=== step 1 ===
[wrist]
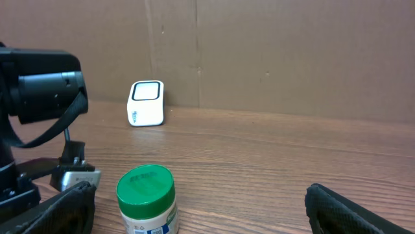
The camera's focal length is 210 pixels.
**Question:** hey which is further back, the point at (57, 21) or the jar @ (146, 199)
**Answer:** The point at (57, 21) is further.

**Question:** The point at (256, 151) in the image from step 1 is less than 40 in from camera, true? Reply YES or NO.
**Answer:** YES.

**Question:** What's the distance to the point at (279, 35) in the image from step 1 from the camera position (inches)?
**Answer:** I'd say 20.8 in.

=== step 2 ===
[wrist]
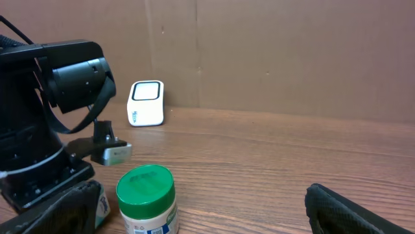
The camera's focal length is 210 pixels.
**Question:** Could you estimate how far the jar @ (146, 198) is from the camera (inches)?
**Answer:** I'd estimate 8.9 in.

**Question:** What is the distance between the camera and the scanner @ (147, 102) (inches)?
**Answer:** 21.1 in, roughly.

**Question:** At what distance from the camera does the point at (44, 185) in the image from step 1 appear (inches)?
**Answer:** It's roughly 14.2 in from the lens.

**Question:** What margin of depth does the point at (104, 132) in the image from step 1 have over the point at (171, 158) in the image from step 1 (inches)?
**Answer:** The point at (104, 132) in the image from step 1 is farther by 4.0 in.

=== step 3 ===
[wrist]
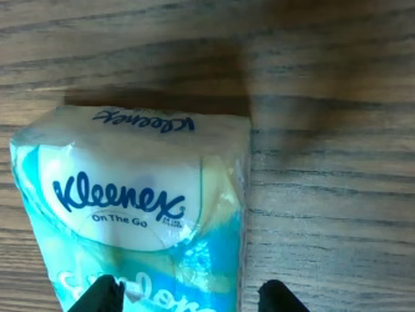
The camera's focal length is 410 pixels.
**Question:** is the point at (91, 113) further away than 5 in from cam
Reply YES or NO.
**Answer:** NO.

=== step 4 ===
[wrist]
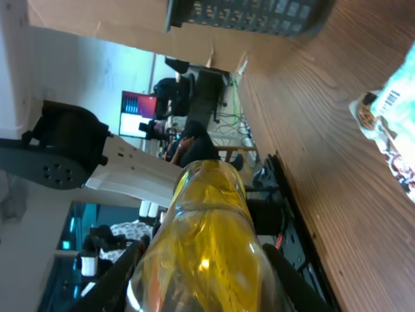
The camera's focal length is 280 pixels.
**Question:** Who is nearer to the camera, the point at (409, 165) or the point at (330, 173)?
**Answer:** The point at (409, 165), I think.

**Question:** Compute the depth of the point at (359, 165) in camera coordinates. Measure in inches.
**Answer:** Roughly 15.7 in from the viewpoint.

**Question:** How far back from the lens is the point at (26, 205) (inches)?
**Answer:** Estimated at 169.6 in.

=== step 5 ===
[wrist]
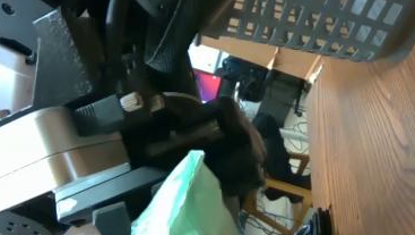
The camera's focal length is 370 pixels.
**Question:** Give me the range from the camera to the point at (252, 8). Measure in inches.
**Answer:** Roughly 18.1 in.

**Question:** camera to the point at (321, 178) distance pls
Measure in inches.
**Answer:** Maybe 25.8 in.

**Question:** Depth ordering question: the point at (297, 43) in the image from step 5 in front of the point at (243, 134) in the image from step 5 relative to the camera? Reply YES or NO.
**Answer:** NO.

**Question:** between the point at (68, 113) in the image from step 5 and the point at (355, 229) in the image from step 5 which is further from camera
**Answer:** The point at (355, 229) in the image from step 5 is farther.

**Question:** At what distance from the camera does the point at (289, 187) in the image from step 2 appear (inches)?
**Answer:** That's 13.6 in.

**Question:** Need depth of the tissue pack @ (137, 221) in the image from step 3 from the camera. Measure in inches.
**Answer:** Close to 3.5 in.

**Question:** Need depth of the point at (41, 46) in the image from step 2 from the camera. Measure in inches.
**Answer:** That's 7.3 in.

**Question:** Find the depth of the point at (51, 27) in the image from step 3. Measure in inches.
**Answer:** Depth: 3.9 in.

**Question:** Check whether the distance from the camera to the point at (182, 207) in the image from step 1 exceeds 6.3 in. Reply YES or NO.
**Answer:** YES.

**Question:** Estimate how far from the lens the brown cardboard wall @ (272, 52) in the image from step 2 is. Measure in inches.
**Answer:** About 21.5 in.

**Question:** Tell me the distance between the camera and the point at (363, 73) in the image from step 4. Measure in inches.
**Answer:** I'd say 16.4 in.

